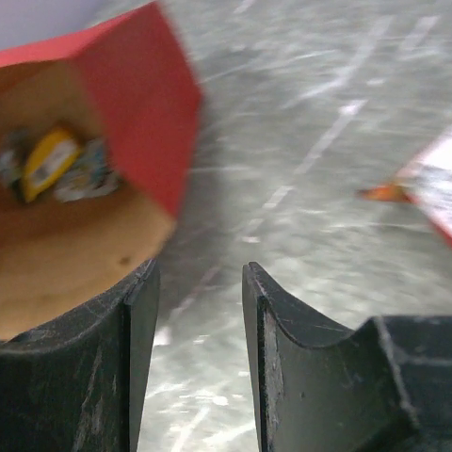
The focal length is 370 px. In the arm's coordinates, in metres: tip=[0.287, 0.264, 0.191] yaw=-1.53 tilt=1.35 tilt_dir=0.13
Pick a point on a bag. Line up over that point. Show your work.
Bag: pixel (1, 264)
Going straight down, the gripper lands at: (299, 334)
Error right in the image ≈ -0.312 m
Error up in the image ≈ 0.087 m
Image right, in the arm's axes = (cos(yaw), sin(yaw)) = (cos(-1.53), sin(-1.53)) = (0.041, -0.999)
Image up, in the arm's axes = (-sin(yaw), cos(yaw)) = (0.999, 0.041)
Move = error right × image right + error up × image up = -0.312 × (0.041, -0.999) + 0.087 × (0.999, 0.041) = (0.074, 0.315) m
Target = tip + move = (0.287, 0.264) + (0.074, 0.315) = (0.361, 0.579) m
Length of the move = √(0.074² + 0.315²) = 0.324 m
Lined up to begin with (within 0.02 m)? 0.324 ≥ 0.02, so no
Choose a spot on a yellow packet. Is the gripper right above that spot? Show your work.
Yellow packet: pixel (48, 160)
Going straight down, the gripper lands at: (299, 334)
Error right in the image ≈ -0.293 m
Error up in the image ≈ 0.229 m
Image right, in the arm's axes = (cos(yaw), sin(yaw)) = (cos(-1.53), sin(-1.53)) = (0.041, -0.999)
Image up, in the arm's axes = (-sin(yaw), cos(yaw)) = (0.999, 0.041)
Move = error right × image right + error up × image up = -0.293 × (0.041, -0.999) + 0.229 × (0.999, 0.041) = (0.217, 0.302) m
Target = tip + move = (0.287, 0.264) + (0.217, 0.302) = (0.504, 0.566) m
Length of the move = √(0.217² + 0.302²) = 0.372 m
Lined up (within 0.02 m)? 0.372 ≥ 0.02, so no
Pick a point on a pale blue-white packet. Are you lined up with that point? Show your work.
Pale blue-white packet: pixel (91, 175)
Going straight down, the gripper lands at: (299, 334)
Error right in the image ≈ -0.239 m
Error up in the image ≈ 0.207 m
Image right, in the arm's axes = (cos(yaw), sin(yaw)) = (cos(-1.53), sin(-1.53)) = (0.041, -0.999)
Image up, in the arm's axes = (-sin(yaw), cos(yaw)) = (0.999, 0.041)
Move = error right × image right + error up × image up = -0.239 × (0.041, -0.999) + 0.207 × (0.999, 0.041) = (0.197, 0.247) m
Target = tip + move = (0.287, 0.264) + (0.197, 0.247) = (0.484, 0.511) m
Length of the move = √(0.197² + 0.247²) = 0.316 m
Lined up (within 0.02 m)? 0.316 ≥ 0.02, so no
